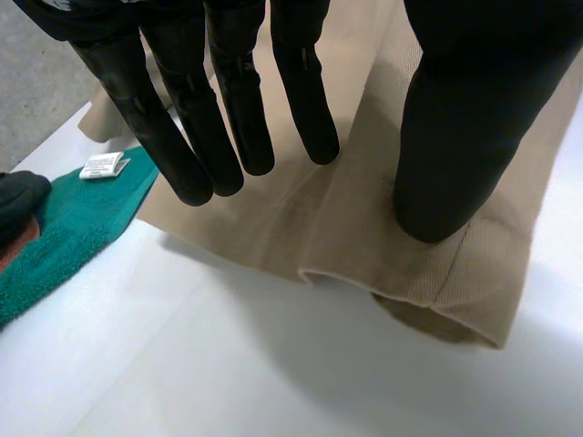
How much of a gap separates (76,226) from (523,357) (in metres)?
0.277

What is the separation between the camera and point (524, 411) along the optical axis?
121 mm

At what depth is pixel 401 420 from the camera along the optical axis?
12.9cm

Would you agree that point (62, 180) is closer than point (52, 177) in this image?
Yes

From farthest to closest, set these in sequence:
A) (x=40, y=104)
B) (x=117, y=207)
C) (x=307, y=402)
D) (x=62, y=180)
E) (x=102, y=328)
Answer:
(x=40, y=104) > (x=62, y=180) > (x=117, y=207) > (x=102, y=328) > (x=307, y=402)

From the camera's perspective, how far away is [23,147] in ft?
1.829

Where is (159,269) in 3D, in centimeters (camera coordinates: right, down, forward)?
(-7.7, 2.8, 20.8)

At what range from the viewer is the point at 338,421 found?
13.5 centimetres

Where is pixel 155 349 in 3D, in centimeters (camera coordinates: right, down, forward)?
(-6.7, 6.3, 17.5)

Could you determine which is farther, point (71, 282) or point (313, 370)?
point (71, 282)

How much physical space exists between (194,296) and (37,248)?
5.28 inches

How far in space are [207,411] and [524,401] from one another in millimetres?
121

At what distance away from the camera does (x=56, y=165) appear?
1.536 feet

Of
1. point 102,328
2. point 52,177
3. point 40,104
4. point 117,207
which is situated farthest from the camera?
point 40,104

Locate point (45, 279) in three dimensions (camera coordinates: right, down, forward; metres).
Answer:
(-0.162, 0.038, 0.232)

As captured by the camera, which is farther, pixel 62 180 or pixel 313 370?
pixel 62 180

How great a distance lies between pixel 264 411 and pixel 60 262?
17.5 cm

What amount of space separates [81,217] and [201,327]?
156 mm

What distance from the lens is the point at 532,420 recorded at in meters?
0.119

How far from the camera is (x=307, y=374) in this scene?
14.8cm

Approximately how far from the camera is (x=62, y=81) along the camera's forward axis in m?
0.564

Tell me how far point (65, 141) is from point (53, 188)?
0.195 meters

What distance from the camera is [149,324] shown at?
0.611 ft
